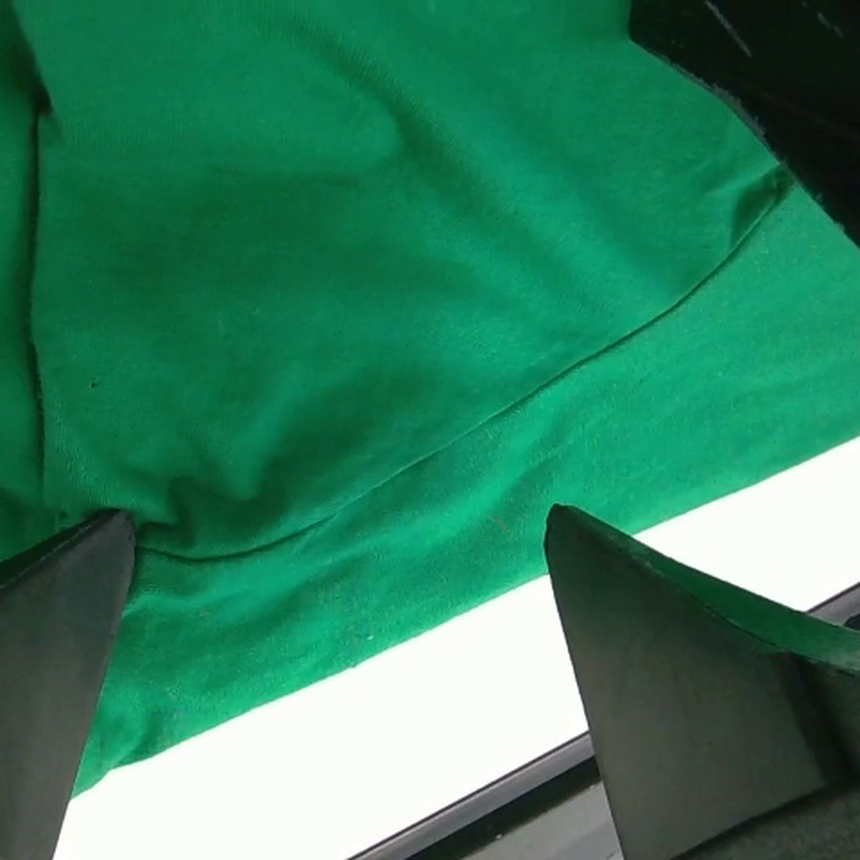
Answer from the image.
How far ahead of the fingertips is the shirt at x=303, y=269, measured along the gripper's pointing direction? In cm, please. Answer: 3.3 centimetres
